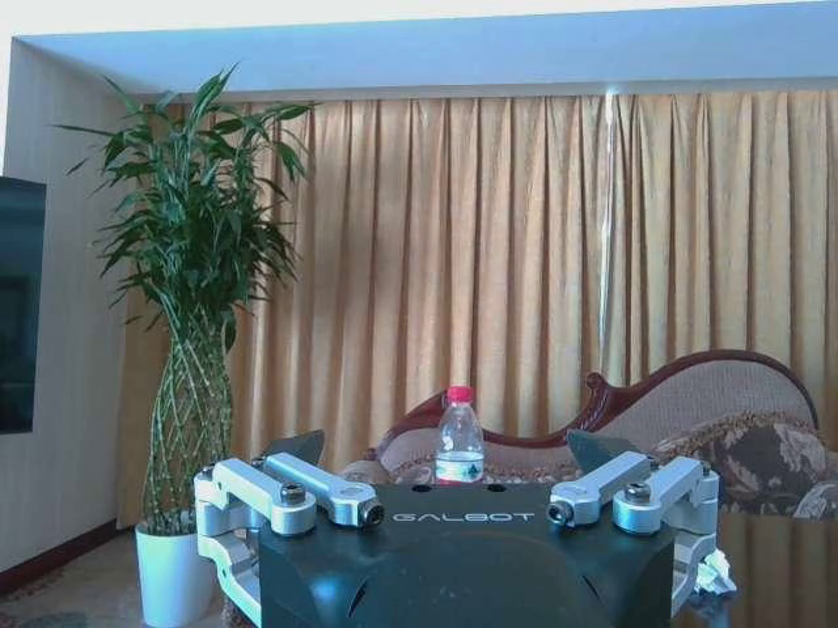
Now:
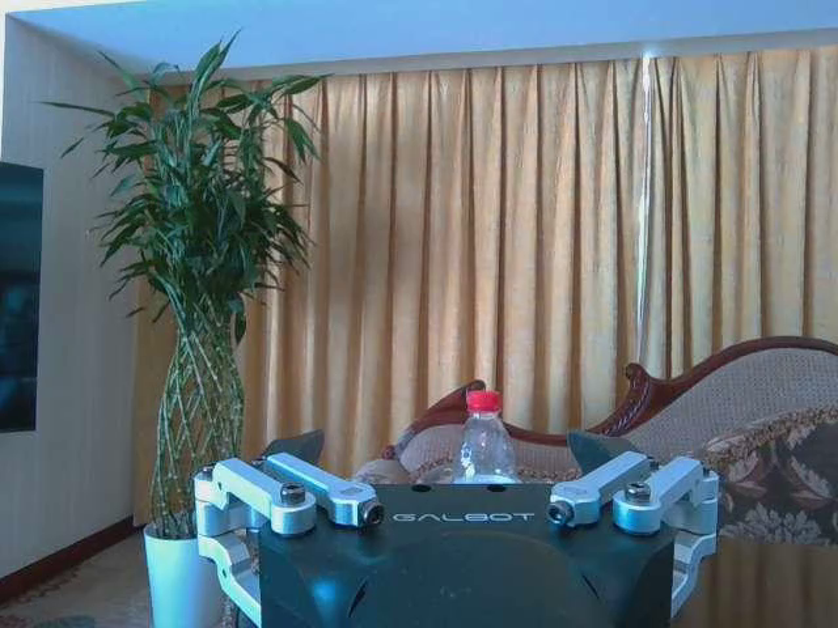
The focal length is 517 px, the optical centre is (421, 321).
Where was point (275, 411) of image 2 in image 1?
[260, 416]
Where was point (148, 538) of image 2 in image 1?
[141, 536]
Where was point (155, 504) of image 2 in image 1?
[147, 503]
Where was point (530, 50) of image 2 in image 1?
[506, 85]
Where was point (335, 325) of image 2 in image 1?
[319, 335]
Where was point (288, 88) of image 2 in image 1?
[280, 114]
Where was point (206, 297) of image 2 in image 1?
[200, 307]
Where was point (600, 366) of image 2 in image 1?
[566, 376]
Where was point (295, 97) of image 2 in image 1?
[284, 122]
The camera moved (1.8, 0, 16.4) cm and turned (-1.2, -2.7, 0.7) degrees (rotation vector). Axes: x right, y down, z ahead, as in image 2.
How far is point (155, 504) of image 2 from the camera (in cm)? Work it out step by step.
Match in image 1: (147, 503)
Lens distortion: small
Without the rotation = (147, 503) rotated by (1.2, 2.7, -0.7) degrees = (181, 490)
Shift in x = 181 - 155 = 26 px
Pixels from centre = 181 - 421 = -240 px
Depth = (focal length × move right - pixels from centre × move ahead) / shift = (517 × 1.8 - (-240) × 16.4) / 26 = (930.6 - (-3936)) / 26 = 4866.6 / 26 = 187.2 cm
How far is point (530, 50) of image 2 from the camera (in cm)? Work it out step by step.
Match in image 1: (506, 85)
Lens distortion: small
Without the rotation = (506, 85) rotated by (1.2, 2.7, -0.7) degrees = (529, 68)
Shift in y = 68 - 50 = 18 px
Pixels from centre = 68 - 321 = -253 px
Depth = (focal length × move down - pixels from centre × move ahead) / shift = (517 × 0 - (-253) × 16.4) / 18 = (0 - (-4149.2)) / 18 = 4149.2 / 18 = 230.5 cm
